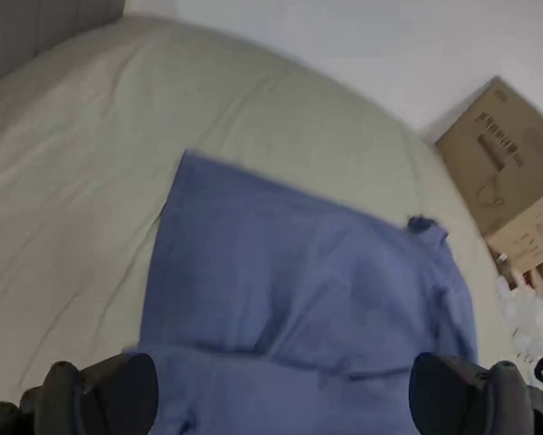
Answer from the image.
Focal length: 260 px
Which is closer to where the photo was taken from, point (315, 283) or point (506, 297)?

Point (315, 283)

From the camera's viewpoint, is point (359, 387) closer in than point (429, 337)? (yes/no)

Yes

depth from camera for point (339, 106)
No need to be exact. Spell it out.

Seventy-five centimetres

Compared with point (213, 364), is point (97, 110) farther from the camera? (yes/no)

Yes

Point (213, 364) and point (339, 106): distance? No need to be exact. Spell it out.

Seventy-seven centimetres

